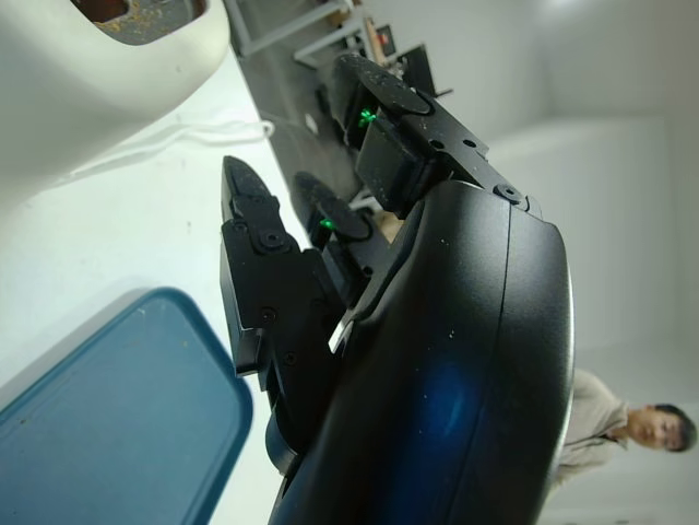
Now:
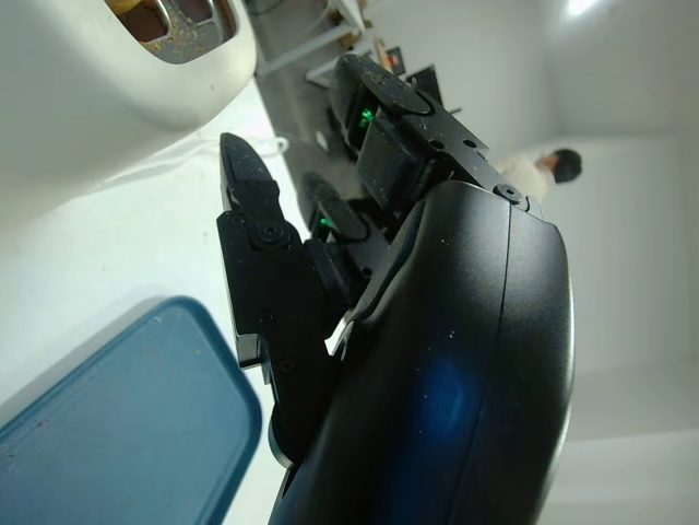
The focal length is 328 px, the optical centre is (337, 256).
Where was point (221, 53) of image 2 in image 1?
[188, 33]
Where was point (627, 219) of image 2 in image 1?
[615, 200]
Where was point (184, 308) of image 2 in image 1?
[169, 300]
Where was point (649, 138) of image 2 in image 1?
[638, 118]
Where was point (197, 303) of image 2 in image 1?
[182, 294]
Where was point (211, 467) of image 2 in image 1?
[202, 456]
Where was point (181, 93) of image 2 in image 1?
[143, 77]
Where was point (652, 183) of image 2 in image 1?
[640, 163]
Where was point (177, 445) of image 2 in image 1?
[166, 436]
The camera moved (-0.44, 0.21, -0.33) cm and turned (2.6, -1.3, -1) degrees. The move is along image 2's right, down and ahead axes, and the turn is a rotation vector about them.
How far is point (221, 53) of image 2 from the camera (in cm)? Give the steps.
In image 1: (188, 33)
Lens distortion: small
With the camera's turn undone = (188, 33) rotated by (-2.6, 1.3, 1) degrees = (205, 54)
Shift in x = 205 - 221 = -16 px
Pixels from centre = 205 - 337 = -132 px
Depth = (focal length * move right - pixels from centre * move ahead) / shift = (328 * (-0.44) - (-132) * (-0.33)) / (-16) = (-144.32 - 43.56) / (-16) = -187.88 / (-16) = 11.7 cm
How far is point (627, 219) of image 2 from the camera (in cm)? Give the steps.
In image 1: (615, 200)
Lens distortion: small
With the camera's turn undone = (615, 200) rotated by (-2.6, 1.3, 1) degrees = (627, 219)
Shift in x = 627 - 627 = 0 px, too small to triangulate
Estimated depth: about 275.5 cm
